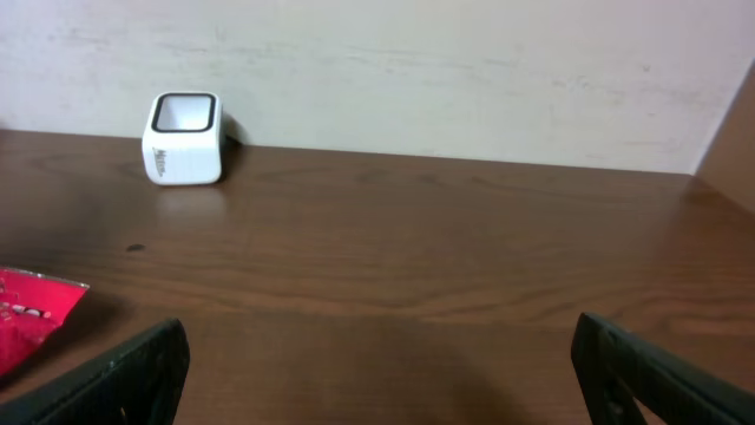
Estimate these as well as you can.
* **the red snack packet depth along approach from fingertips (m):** 0.134
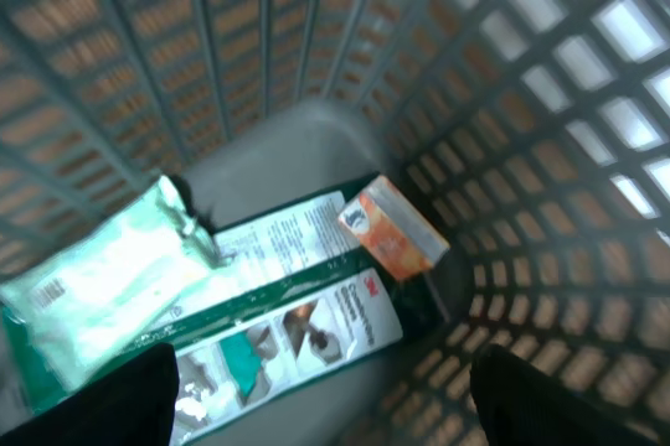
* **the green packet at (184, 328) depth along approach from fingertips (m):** 0.154
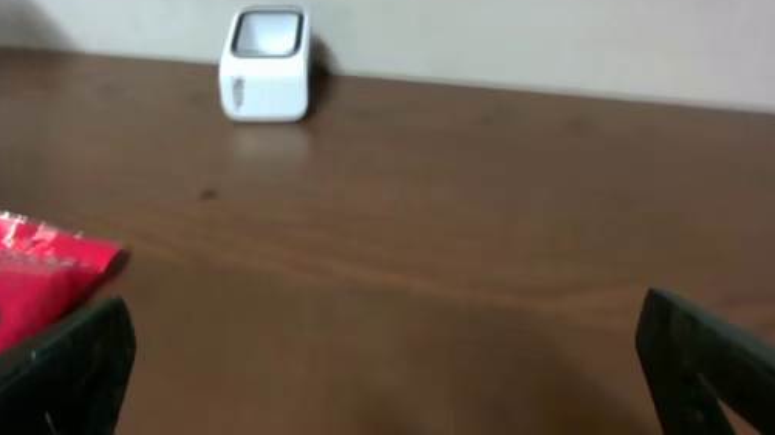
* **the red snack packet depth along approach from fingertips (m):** 0.171
